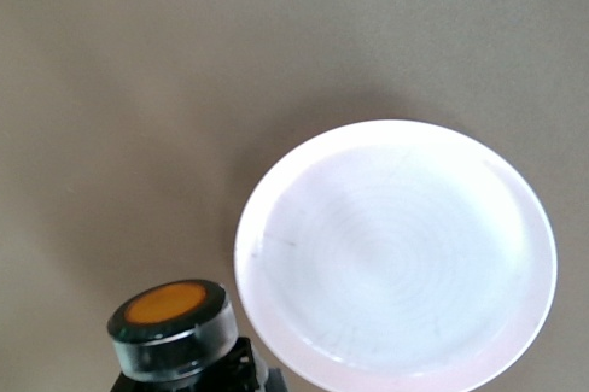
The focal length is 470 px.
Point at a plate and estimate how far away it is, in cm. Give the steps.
Location: (397, 252)
Opposite edges: (234, 262), (557, 262)
Apparent size = 557 - 234 = 323 px
Actual size: about 18.6 cm
Distance = focal length * actual size / apparent size = 470 * 18.6 / 323 = 27.1 cm
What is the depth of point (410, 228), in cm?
28.5
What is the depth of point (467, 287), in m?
0.285
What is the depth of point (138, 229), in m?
0.346
